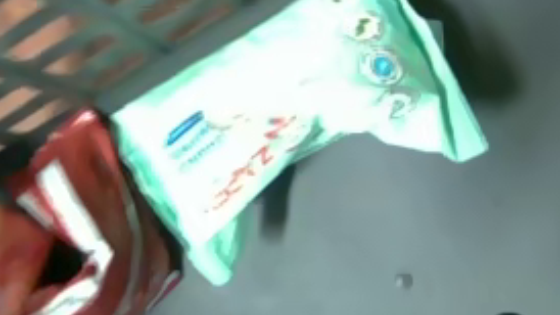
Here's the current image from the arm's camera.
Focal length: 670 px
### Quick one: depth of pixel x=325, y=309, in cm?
approx. 25.6 centimetres

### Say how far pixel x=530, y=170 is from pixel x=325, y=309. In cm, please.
approx. 8.7 centimetres

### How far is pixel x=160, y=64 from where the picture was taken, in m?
approx. 0.256 metres

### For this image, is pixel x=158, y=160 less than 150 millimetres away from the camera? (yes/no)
no

